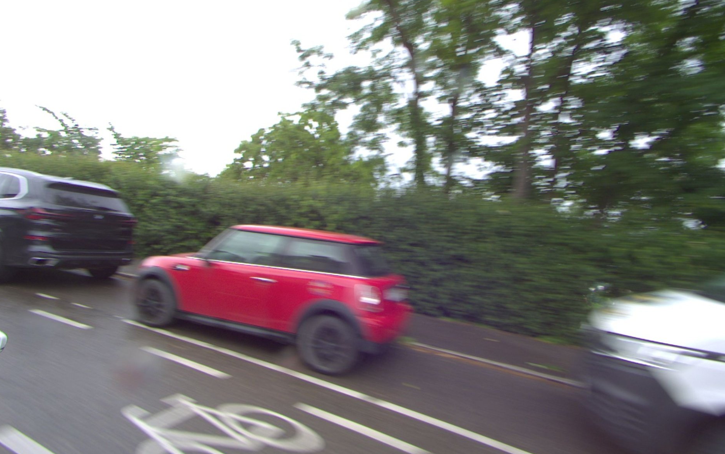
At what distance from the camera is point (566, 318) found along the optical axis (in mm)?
6405

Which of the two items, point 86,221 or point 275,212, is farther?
point 275,212

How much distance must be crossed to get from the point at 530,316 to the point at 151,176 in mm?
10001

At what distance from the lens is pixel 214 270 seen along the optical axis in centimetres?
450

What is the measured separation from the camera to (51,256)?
584cm

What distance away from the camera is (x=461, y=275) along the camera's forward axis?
7.09 m

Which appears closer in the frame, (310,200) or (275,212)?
(310,200)

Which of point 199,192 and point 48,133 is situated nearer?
point 199,192

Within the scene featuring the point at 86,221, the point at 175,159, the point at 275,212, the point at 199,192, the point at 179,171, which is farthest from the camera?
the point at 175,159

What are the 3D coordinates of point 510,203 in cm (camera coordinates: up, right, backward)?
(46, 298, -768)

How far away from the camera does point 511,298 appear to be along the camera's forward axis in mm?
6665

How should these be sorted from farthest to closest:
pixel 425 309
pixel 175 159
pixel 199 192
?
pixel 175 159, pixel 199 192, pixel 425 309

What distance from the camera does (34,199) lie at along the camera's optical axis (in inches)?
231

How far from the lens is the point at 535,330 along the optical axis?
21.6 feet

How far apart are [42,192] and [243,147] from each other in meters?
16.6

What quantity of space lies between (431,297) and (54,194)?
653 cm

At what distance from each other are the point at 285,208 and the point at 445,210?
357 centimetres

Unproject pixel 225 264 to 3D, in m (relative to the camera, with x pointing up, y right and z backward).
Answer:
(-0.42, -1.60, -4.47)

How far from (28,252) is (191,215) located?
13.7 ft

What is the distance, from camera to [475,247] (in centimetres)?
707

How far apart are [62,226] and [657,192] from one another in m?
9.64

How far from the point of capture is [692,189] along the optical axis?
6655 millimetres

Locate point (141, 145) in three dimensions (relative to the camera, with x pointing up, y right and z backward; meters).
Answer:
(3.77, -10.70, -18.74)
